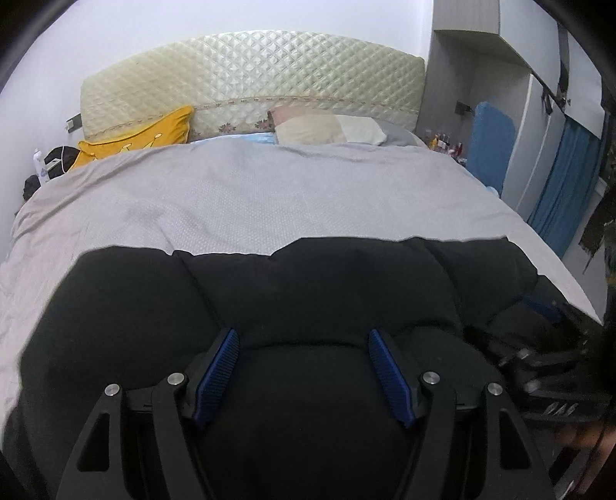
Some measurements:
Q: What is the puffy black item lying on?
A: The bed
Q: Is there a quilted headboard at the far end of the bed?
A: Yes, there is a cream quilted headboard at the far end.
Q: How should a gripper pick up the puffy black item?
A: Pinch a thick fold of the fabric gently and lift slowly so it doesn't snag or tear.
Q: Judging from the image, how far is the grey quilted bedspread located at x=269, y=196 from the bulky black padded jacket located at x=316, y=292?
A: Approximately 352 millimetres
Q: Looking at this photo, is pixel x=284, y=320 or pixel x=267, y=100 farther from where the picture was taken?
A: Pixel x=267, y=100
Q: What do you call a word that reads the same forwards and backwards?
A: It is called a palindrome.
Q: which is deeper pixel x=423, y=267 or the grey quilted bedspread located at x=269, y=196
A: The grey quilted bedspread located at x=269, y=196
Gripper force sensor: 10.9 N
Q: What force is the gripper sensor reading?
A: The gripper force sensor reads 10.9 N.
